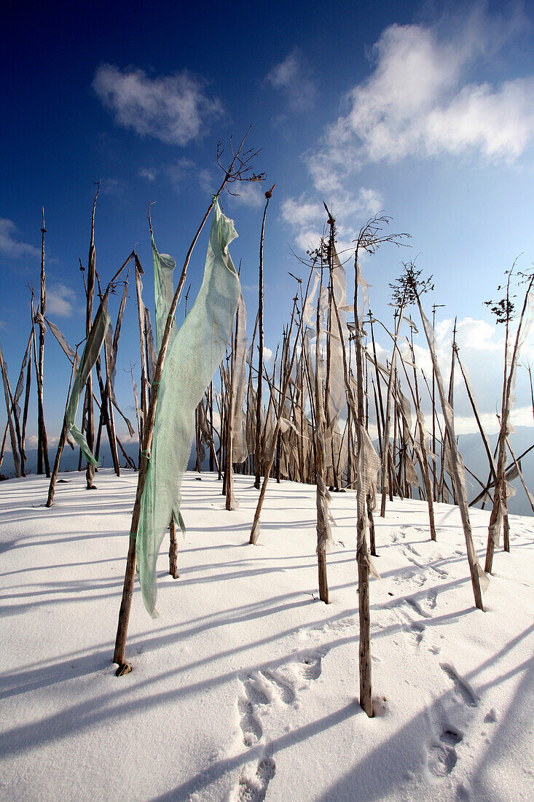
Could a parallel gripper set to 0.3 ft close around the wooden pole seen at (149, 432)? yes
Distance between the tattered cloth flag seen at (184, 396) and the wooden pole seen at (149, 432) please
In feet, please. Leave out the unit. 1.2
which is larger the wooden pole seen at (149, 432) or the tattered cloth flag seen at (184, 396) wooden pole
